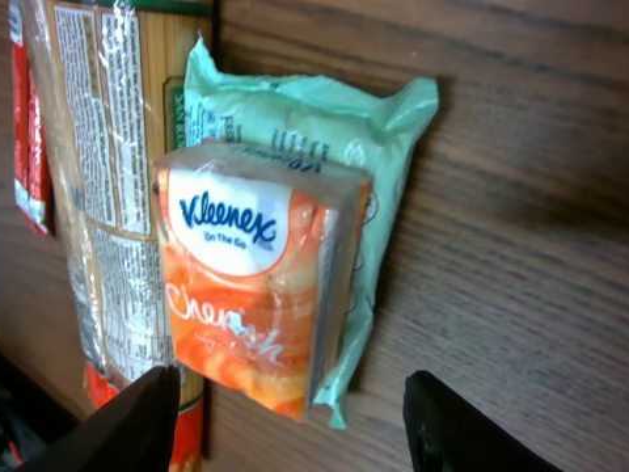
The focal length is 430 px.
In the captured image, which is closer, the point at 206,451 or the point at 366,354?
the point at 366,354

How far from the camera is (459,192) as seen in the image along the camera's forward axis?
0.124 metres

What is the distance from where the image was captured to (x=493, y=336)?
0.441 feet

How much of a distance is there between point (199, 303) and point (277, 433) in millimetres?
122

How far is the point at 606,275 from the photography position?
0.113 meters

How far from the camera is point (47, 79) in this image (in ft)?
0.482

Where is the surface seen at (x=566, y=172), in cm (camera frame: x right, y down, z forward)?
(6.3, -1.6, 10.9)

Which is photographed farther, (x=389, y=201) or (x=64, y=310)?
(x=64, y=310)

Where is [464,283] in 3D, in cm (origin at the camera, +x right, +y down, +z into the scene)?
(4.6, 1.5, 13.3)

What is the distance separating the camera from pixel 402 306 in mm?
147

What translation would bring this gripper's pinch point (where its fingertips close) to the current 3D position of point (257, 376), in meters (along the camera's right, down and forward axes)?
(-0.012, 0.007, 0.028)

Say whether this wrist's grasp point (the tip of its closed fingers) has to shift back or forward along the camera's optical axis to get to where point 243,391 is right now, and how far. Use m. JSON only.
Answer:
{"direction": "forward", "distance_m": 0.038}

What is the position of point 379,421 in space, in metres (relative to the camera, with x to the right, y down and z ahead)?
(0.026, 0.074, 0.171)

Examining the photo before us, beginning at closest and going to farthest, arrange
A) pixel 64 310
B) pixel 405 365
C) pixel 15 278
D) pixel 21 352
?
pixel 405 365 < pixel 64 310 < pixel 15 278 < pixel 21 352

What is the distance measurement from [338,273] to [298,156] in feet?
0.106

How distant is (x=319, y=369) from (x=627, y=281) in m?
0.084

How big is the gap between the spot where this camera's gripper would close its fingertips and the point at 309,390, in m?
0.030

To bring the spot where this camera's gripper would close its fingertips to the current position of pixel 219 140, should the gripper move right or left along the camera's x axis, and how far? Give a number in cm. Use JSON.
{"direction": "left", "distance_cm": 2.4}

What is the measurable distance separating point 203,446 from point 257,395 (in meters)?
0.152

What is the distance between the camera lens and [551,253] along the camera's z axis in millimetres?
118

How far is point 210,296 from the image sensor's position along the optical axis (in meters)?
0.115

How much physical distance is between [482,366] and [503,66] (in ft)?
0.298

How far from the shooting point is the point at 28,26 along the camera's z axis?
0.469 ft

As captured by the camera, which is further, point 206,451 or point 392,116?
point 206,451

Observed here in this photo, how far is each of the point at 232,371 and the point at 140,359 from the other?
8.2cm

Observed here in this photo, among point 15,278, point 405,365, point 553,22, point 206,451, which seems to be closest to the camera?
point 553,22

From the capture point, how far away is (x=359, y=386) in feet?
0.558
